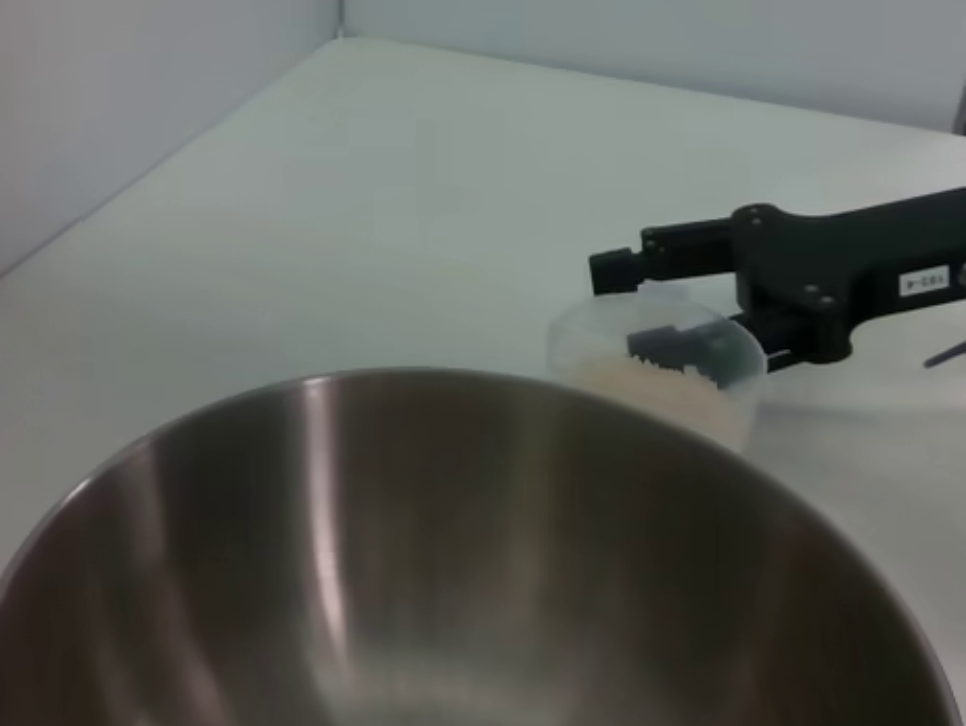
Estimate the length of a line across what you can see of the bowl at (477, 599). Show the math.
Real size ≈ 21.1 cm
Opposite edges: (3, 579), (883, 579)
Size in pixels = 883 - 3 = 880 px
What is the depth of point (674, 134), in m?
0.753
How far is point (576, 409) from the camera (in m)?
0.382
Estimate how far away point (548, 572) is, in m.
0.390
